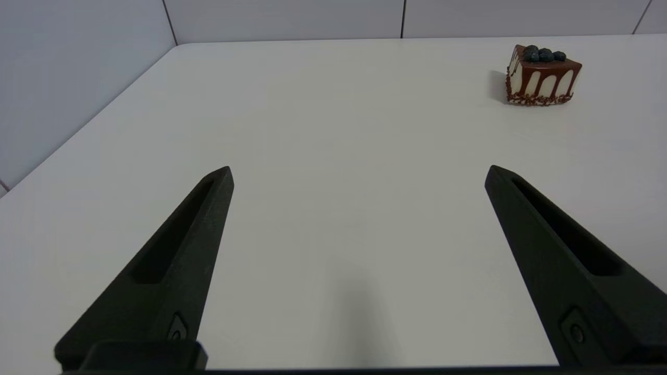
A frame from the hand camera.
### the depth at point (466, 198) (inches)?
10.5 inches

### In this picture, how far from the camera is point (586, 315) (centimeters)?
7.6 centimeters

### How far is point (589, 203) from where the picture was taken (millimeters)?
258 millimeters

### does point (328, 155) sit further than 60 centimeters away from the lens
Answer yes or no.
no

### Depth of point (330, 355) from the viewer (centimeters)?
17.6 centimeters

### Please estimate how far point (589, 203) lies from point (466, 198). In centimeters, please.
9.3 centimeters

